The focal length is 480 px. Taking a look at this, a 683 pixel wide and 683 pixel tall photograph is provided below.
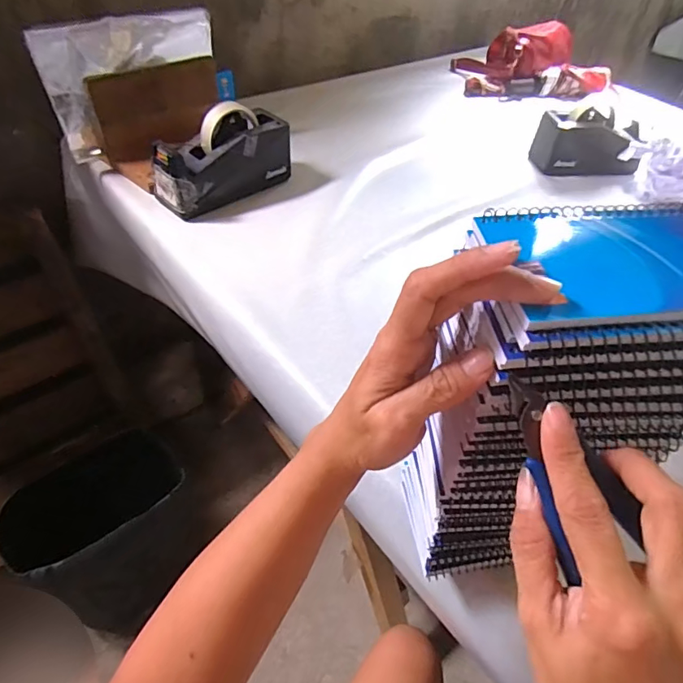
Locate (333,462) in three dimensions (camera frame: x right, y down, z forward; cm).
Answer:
(-0.4, 6.5, 26.2)

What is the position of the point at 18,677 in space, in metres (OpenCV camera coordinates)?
(-0.702, 0.734, 1.098)

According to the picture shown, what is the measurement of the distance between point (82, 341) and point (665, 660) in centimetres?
112.7

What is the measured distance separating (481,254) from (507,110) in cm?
102.5

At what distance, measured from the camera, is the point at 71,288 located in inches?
38.68

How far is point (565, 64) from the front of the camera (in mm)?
1083

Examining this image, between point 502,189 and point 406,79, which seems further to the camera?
point 406,79

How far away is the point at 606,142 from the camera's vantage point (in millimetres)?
830

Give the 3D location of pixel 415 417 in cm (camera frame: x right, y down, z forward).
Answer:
(3.4, 3.5, 22.2)

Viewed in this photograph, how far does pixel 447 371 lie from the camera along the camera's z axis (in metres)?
0.22

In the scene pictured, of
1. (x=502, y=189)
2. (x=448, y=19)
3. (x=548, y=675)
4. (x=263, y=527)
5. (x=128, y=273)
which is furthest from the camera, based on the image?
(x=448, y=19)

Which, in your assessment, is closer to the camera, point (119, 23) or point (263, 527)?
point (263, 527)

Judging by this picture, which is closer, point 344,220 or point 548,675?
point 548,675

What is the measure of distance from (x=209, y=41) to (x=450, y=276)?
0.77 meters

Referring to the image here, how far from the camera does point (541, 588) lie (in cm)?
19.7

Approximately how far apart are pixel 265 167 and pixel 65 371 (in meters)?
0.66

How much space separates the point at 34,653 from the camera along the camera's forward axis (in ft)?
3.68

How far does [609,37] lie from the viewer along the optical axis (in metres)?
1.76

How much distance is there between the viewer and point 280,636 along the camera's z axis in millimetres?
1059

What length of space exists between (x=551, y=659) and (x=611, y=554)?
0.166ft

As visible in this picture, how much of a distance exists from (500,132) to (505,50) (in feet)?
0.78

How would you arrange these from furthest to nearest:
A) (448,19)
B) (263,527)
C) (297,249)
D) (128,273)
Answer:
1. (448,19)
2. (128,273)
3. (297,249)
4. (263,527)

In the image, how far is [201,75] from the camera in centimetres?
79.4
